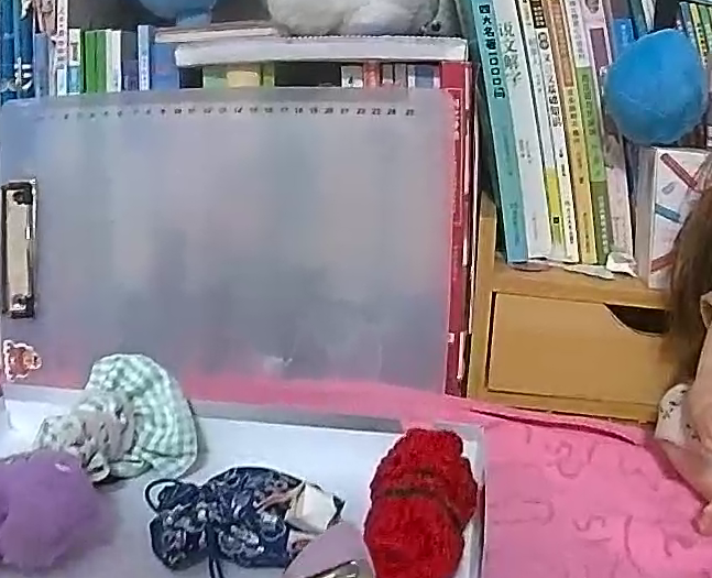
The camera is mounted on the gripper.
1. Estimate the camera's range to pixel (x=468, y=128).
~53.3 centimeters
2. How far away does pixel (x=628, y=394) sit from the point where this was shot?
~54.8 centimeters
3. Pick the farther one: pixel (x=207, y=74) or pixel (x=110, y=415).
Pixel (x=207, y=74)
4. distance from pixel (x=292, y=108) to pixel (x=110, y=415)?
~24.0 centimeters
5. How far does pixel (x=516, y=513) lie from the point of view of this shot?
~42.0 centimeters
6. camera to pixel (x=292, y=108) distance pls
~54.0 centimeters
